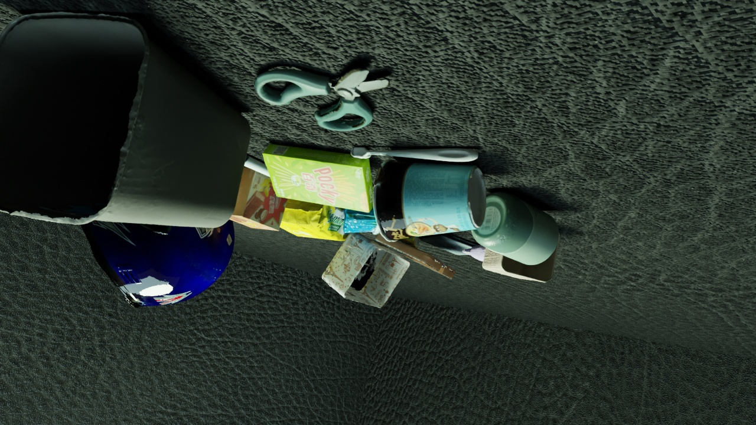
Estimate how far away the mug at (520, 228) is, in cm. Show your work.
Opposite edges: (484, 214), (557, 245)
Real span parallel to the image plane ~ 11.3 cm
Apparent span = sqrt((557 - 484)**2 + (245 - 214)**2) = 79 px
Focal length ~ 540 px
Depth = focal length * real span / apparent span = 540 * 11.3 / 79 = 77.2 cm
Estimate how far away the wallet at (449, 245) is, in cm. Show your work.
Opposite edges: (419, 238), (479, 244)
Real span parallel to the image plane ~ 13.2 cm
Apparent span = sqrt((479 - 419)**2 + (244 - 238)**2) = 60 px
Depth = focal length * real span / apparent span = 540 * 13.2 / 60 = 118.8 cm
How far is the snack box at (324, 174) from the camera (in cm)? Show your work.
Opposite edges: (264, 164), (372, 183)
Real span parallel to the image plane ~ 15.8 cm
Apparent span = sqrt((372 - 264)**2 + (183 - 164)**2) = 110 px
Depth = focal length * real span / apparent span = 540 * 15.8 / 110 = 77.6 cm
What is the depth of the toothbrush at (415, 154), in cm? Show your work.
Opposite edges: (350, 153), (478, 156)
Real span parallel to the image plane ~ 15.7 cm
Apparent span = sqrt((478 - 350)**2 + (156 - 153)**2) = 128 px
Depth = focal length * real span / apparent span = 540 * 15.7 / 128 = 66.2 cm
